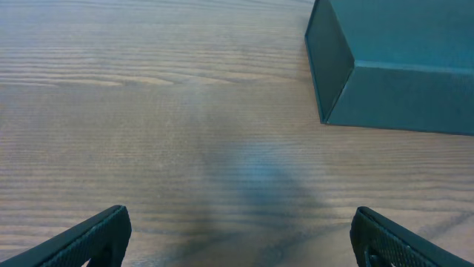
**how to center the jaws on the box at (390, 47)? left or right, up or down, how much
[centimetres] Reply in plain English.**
13.8 centimeters to the right and 4.8 centimeters up, then it's aligned.

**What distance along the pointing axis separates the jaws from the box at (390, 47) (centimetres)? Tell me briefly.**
Close to 15.8 centimeters.

